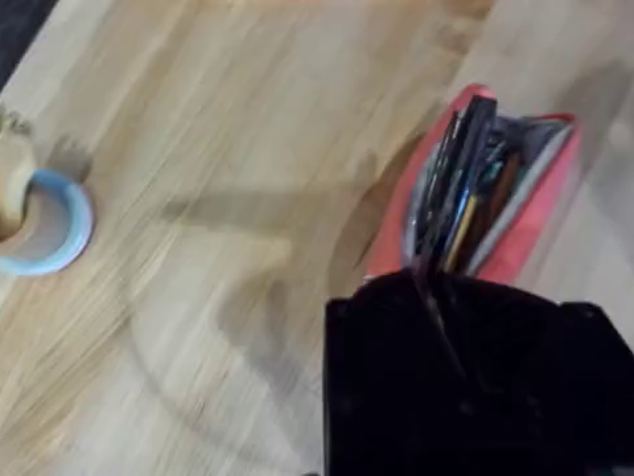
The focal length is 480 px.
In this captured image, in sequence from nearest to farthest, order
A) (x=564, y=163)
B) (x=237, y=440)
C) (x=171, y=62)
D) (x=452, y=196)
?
(x=452, y=196), (x=564, y=163), (x=237, y=440), (x=171, y=62)

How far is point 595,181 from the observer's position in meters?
0.40

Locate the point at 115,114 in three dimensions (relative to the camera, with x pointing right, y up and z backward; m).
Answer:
(-0.161, 0.099, -0.386)

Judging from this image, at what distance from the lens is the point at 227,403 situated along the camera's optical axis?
37.0 cm

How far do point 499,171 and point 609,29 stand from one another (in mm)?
192

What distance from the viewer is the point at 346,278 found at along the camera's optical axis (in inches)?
15.11

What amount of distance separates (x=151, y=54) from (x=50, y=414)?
0.29 metres

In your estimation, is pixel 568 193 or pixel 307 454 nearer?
pixel 307 454

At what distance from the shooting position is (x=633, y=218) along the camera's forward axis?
0.40 m

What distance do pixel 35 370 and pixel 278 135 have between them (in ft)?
0.85

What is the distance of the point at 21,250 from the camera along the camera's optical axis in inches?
12.52

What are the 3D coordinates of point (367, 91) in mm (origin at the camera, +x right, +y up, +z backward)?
(42, 120, -398)

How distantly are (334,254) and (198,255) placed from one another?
10.8cm

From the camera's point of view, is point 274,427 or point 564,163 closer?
point 564,163

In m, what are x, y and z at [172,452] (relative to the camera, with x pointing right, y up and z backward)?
(-0.110, -0.163, -0.365)

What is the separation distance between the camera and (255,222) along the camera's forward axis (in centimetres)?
38.4

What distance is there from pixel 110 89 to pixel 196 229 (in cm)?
13.3

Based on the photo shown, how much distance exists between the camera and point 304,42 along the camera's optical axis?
0.40 meters

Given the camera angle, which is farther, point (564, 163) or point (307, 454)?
point (307, 454)

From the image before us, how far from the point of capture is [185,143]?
386 mm

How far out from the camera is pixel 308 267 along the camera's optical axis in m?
0.38

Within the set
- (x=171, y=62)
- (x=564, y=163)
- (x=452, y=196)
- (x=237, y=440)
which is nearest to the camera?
(x=452, y=196)

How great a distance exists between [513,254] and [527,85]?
0.18 m
